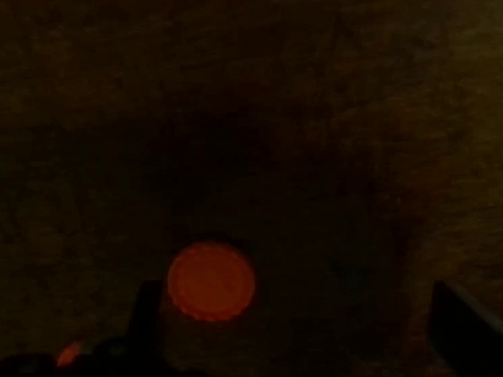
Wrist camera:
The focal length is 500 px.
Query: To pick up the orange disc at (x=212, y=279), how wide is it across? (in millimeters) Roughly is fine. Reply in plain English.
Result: Looks like 30 millimetres.
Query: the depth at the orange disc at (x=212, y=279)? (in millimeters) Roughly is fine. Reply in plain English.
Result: Roughly 172 millimetres.
